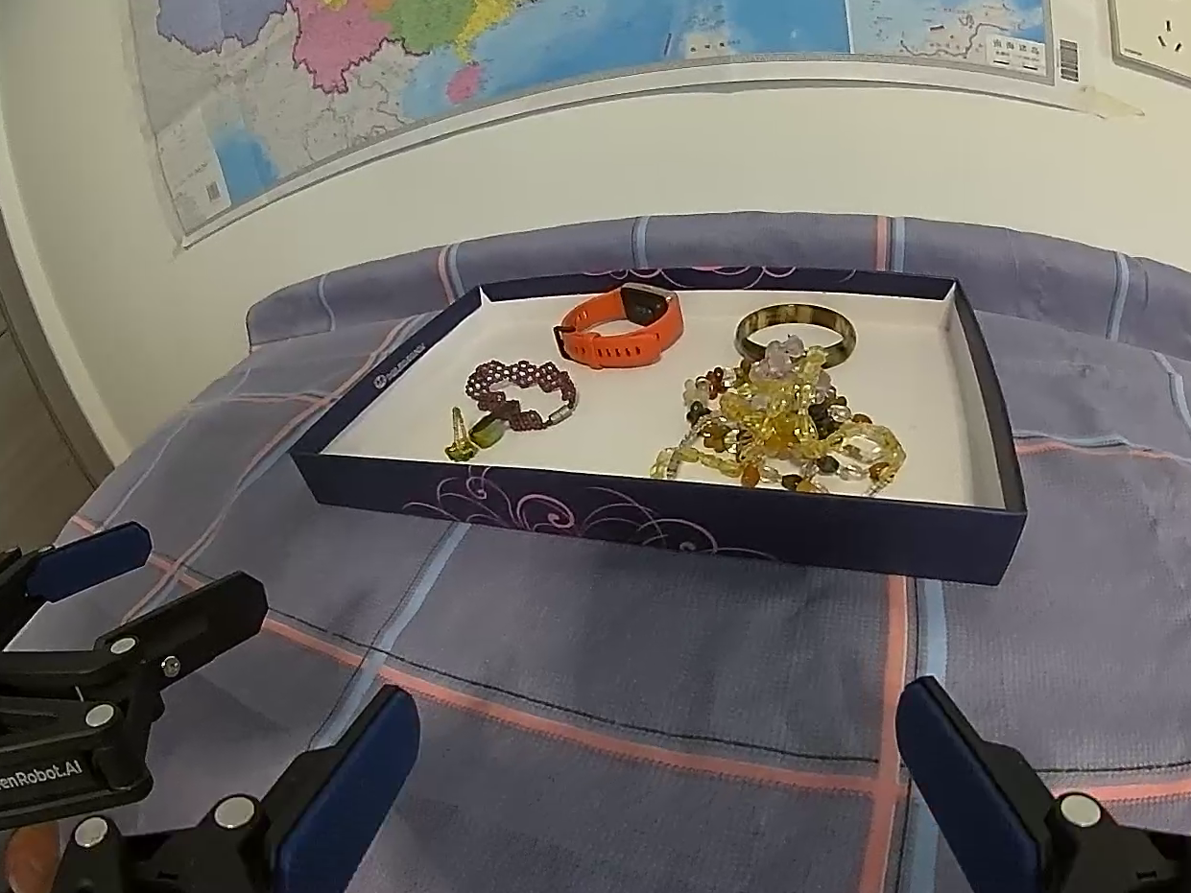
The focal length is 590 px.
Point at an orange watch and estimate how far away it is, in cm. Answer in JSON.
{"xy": [643, 305], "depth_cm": 31.7}
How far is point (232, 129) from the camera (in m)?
0.393
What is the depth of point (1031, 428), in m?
0.216
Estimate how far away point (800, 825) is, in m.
0.125
